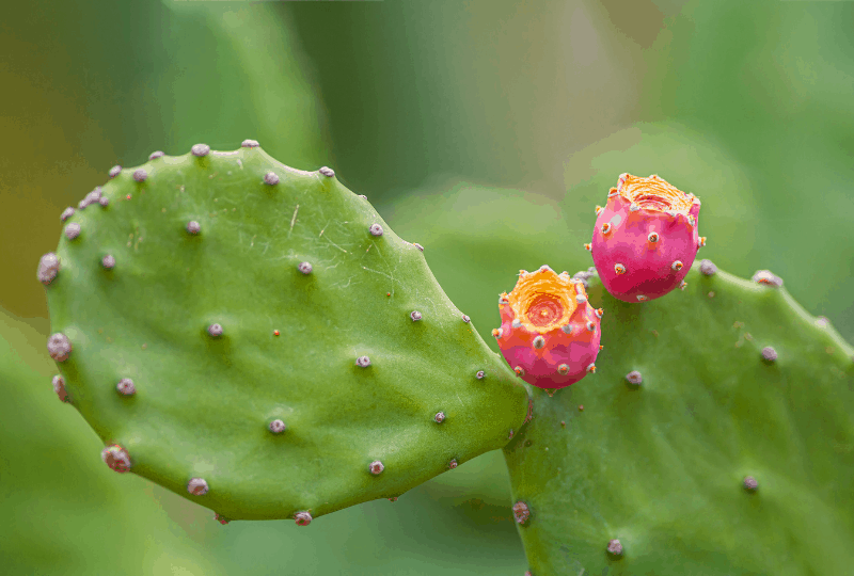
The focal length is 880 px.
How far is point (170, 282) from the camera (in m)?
0.291
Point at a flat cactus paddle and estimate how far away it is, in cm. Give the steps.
Location: (264, 340)
Endpoints: (46, 255), (507, 438)
Size in pixels = √((507 - 46)² + (438 - 255)²) = 496 px
True size ≈ 16.7 cm
Depth = focal length × true size / size in pixels = 880 × 16.7 / 496 = 29.6 cm
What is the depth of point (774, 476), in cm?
33.4
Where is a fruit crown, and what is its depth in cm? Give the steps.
Location: (544, 299)
Endpoints: (510, 306), (583, 290)
Size in pixels = √((583 - 510)² + (306 - 290)²) = 75 px
True size ≈ 2.6 cm
Depth = focal length × true size / size in pixels = 880 × 2.6 / 75 = 30.5 cm
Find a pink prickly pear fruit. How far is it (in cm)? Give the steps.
Location: (645, 238)
Endpoints: (627, 301), (662, 179)
Size in pixels = √((662 - 627)² + (301 - 179)²) = 127 px
True size ≈ 4.5 cm
Depth = focal length × true size / size in pixels = 880 × 4.5 / 127 = 31.2 cm
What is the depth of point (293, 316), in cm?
30.1
